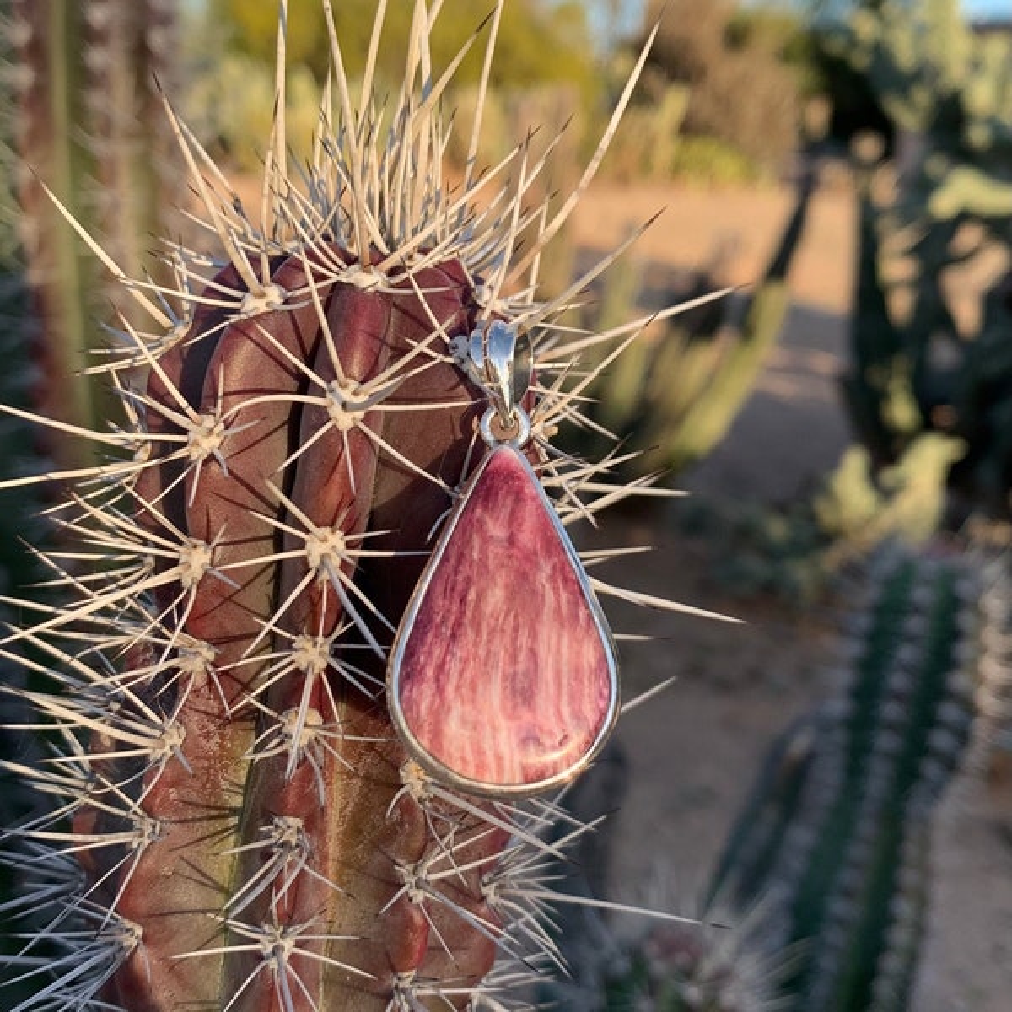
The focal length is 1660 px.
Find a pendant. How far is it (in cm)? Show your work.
Position in the image: (503, 628)
Endpoints: (503, 324), (503, 796)
Apparent size = 796 - 324 = 472 px
True size ≈ 5.5 cm
Depth = focal length · true size / apparent size = 1660 · 5.5 / 472 = 19.3 cm
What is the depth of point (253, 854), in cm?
21.1
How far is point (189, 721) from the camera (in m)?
0.21
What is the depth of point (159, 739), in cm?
21.1
